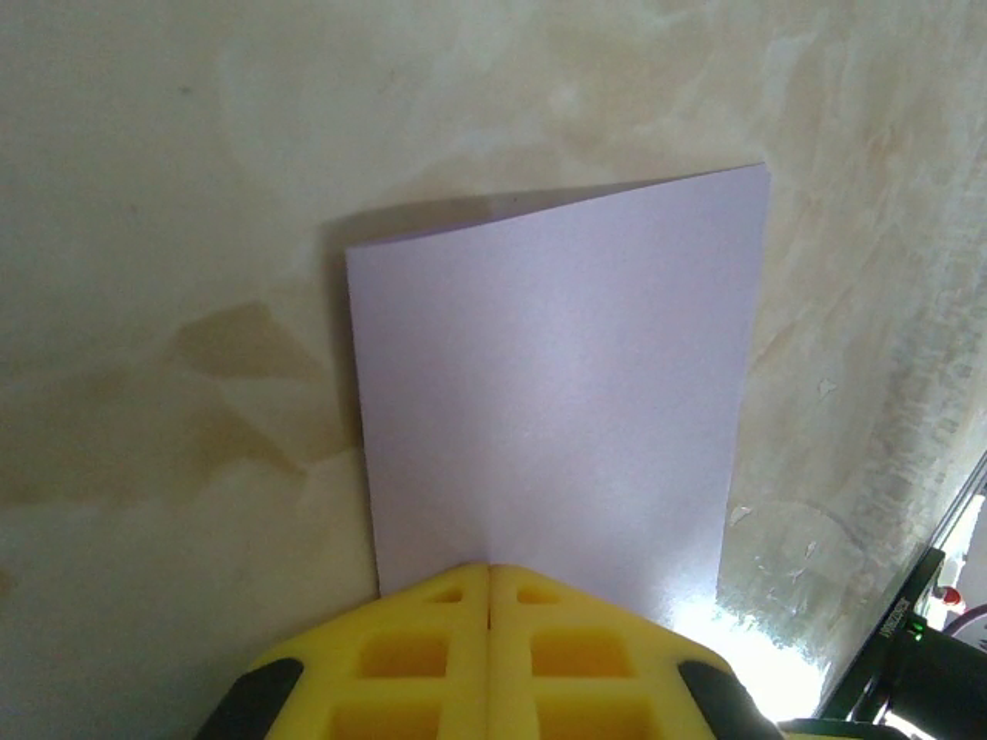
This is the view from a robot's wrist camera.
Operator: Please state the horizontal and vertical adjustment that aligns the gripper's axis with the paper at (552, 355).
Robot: Right 9 millimetres / up 35 millimetres.
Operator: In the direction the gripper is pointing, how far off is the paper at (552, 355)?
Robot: 13 millimetres.
